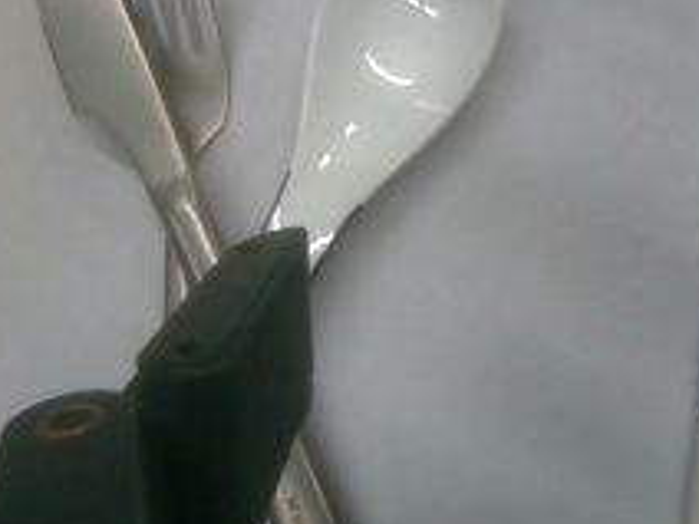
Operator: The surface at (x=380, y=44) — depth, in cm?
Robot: It's 16.3cm away.
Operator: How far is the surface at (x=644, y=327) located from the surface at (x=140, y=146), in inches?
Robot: Estimated: 4.8in.
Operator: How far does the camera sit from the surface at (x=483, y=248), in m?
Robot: It's 0.162m away.
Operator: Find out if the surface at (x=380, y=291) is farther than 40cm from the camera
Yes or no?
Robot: no
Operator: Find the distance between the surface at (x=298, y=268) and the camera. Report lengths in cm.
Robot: The camera is 9.4cm from the surface at (x=298, y=268).
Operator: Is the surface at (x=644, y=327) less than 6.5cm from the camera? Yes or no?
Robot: no
